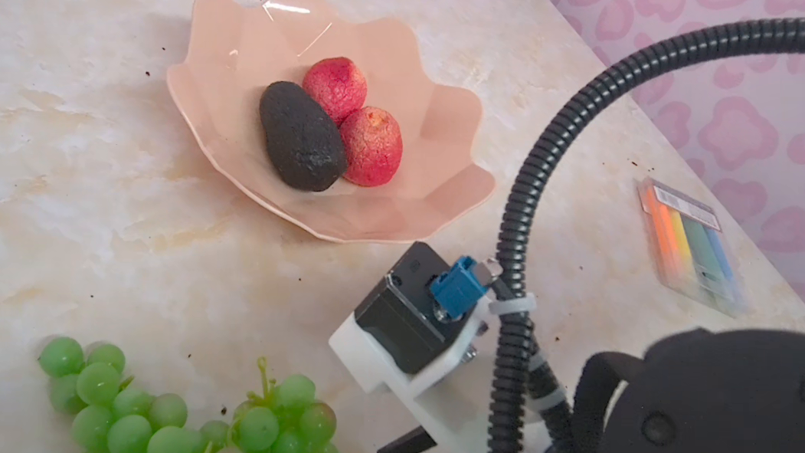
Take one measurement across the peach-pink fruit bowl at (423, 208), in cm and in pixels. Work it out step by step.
Physical size ≈ 23.8 cm
Edge pixels: (186, 55), (495, 188)
Size in the image = √((495 - 186)² + (188 - 55)²) = 336 px
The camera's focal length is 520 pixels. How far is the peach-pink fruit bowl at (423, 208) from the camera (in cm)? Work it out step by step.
Distance from the camera = focal length · physical size / size in the image = 520 · 23.8 / 336 = 36.8 cm
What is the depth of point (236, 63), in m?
0.41
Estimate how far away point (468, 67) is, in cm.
60.2
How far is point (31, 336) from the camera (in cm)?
27.4
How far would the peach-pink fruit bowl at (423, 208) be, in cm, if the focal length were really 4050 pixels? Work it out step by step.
Distance from the camera = focal length · physical size / size in the image = 4050 · 23.8 / 336 = 286.9 cm
